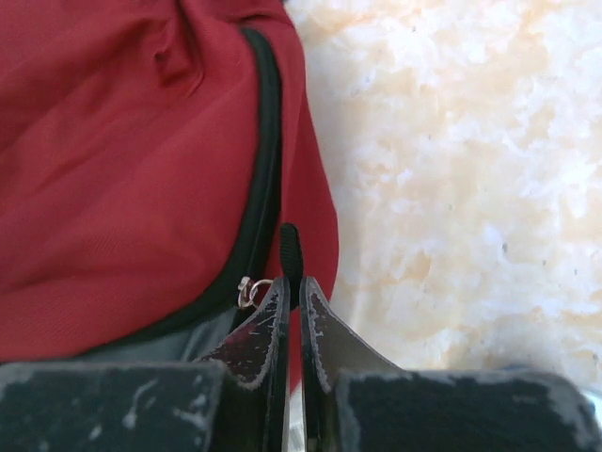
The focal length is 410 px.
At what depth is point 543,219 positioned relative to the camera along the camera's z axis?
0.876ft

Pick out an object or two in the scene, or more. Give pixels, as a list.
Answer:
- small metal ring (254, 289)

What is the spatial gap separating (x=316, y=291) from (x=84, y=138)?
21.3 centimetres

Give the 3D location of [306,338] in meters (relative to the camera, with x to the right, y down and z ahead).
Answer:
(0.001, 0.025, 0.091)

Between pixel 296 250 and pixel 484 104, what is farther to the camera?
pixel 484 104

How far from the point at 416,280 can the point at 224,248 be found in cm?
14.1

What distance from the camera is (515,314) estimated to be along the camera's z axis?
0.846 feet

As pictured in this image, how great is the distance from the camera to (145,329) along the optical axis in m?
0.195

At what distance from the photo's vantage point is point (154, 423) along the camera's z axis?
3.1 centimetres

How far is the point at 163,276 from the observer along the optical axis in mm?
188

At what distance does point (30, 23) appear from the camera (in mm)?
290

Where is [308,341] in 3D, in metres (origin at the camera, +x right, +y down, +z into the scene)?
(0.002, 0.025, 0.089)

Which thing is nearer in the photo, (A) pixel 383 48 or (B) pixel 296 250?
(B) pixel 296 250

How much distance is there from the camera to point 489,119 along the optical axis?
0.946 ft

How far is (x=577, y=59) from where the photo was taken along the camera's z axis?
11.24 inches

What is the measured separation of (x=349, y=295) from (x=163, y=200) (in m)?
0.146

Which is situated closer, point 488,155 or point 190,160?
point 190,160

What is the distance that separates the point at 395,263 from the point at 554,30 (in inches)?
8.22
